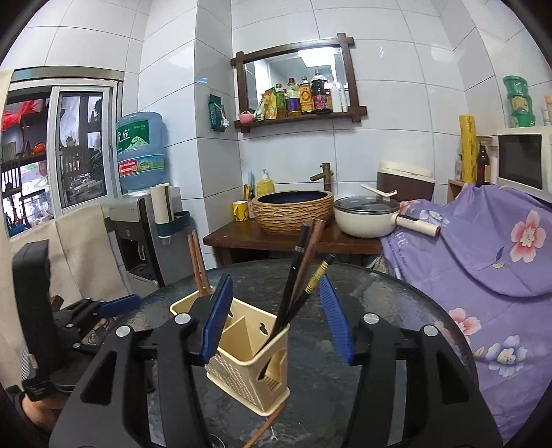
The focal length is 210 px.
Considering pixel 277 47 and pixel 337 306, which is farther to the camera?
pixel 277 47

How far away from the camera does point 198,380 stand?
0.267m

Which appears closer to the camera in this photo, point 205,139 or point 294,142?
point 205,139

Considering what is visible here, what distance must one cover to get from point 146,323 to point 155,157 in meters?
0.792

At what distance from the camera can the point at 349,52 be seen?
2.842ft

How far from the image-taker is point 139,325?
0.391 metres

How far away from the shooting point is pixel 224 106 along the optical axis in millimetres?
1107

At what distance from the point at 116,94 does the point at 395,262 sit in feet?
5.506

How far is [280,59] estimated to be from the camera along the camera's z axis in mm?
1034

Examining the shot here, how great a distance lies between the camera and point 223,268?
67.4 cm

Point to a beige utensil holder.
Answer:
(248, 355)

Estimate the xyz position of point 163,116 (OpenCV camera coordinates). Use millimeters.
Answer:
(-622, -586, 951)

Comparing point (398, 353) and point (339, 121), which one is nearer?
point (398, 353)

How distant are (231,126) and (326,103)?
587mm

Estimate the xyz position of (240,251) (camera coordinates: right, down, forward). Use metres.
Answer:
(-0.177, 0.142, 1.057)

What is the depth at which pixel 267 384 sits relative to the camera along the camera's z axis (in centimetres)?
19.8

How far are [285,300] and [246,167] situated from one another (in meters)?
1.223

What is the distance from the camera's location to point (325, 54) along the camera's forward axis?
94.2cm
